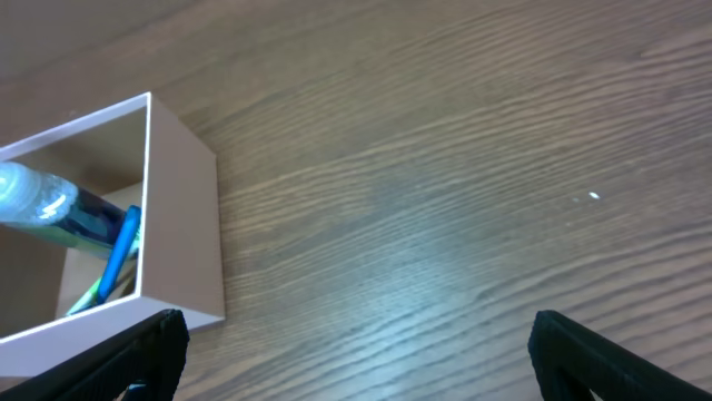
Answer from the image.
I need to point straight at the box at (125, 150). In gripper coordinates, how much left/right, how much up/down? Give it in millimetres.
235 left / 36 down
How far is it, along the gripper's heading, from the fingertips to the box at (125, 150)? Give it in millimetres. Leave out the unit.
280
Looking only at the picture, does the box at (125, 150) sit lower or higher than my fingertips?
higher
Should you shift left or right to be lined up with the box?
left
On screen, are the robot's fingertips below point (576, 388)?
no
